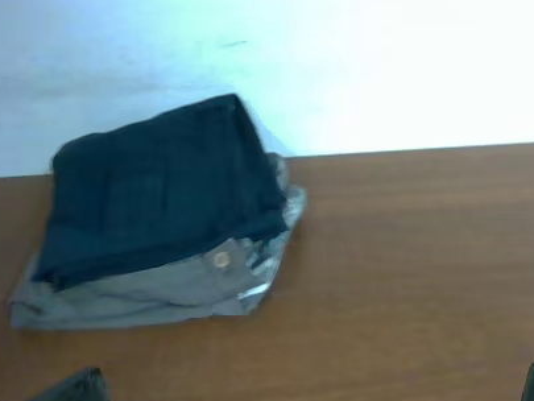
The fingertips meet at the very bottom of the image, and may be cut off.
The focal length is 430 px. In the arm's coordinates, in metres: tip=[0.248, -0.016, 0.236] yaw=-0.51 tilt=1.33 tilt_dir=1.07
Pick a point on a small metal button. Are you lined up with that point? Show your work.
Small metal button: at (222, 257)
Spot straight below the gripper: below the image
Error right in the image ≈ -0.097 m
Error up in the image ≈ 0.248 m
Image right, in the arm's axes = (cos(yaw), sin(yaw)) = (cos(-0.51), sin(-0.51)) = (0.873, -0.488)
Image up, in the arm's axes = (-sin(yaw), cos(yaw)) = (0.488, 0.873)
Move = error right · image right + error up · image up = -0.097 · (0.873, -0.488) + 0.248 · (0.488, 0.873) = (0.036, 0.264) m
New position = tip + move = (0.248, -0.016) + (0.036, 0.264) = (0.284, 0.248) m
Distance to move = √(0.036² + 0.264²) = 0.266 m
Lined up (within 0.02 m)? 0.266 ≥ 0.02, so no
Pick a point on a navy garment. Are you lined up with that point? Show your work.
Navy garment: at (166, 189)
Spot straight below the gripper: below the image
Error right in the image ≈ -0.176 m
Error up in the image ≈ 0.345 m
Image right, in the arm's axes = (cos(yaw), sin(yaw)) = (cos(-0.51), sin(-0.51)) = (0.873, -0.488)
Image up, in the arm's axes = (-sin(yaw), cos(yaw)) = (0.488, 0.873)
Move = error right · image right + error up · image up = -0.176 · (0.873, -0.488) + 0.345 · (0.488, 0.873) = (0.015, 0.387) m
New position = tip + move = (0.248, -0.016) + (0.015, 0.387) = (0.263, 0.371) m
Distance to move = √(0.015² + 0.387²) = 0.387 m
Lined up (within 0.02 m)? 0.387 ≥ 0.02, so no
